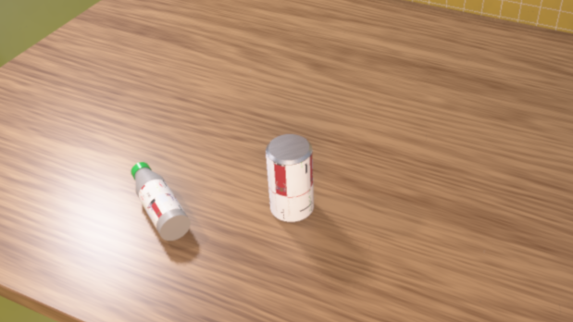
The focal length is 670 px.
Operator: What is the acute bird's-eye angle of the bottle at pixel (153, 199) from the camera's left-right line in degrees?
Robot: ~60 degrees
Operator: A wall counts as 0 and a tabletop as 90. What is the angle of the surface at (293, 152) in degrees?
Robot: ~90 degrees
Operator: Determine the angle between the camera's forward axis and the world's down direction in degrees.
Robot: ~49 degrees
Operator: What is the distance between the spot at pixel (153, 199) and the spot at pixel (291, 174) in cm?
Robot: ~21.2 centimetres
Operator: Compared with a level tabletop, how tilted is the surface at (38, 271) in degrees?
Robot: ~0 degrees
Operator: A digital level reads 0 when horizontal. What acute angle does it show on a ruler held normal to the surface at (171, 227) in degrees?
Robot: ~0 degrees
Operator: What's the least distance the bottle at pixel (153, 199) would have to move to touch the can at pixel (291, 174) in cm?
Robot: ~12.0 centimetres
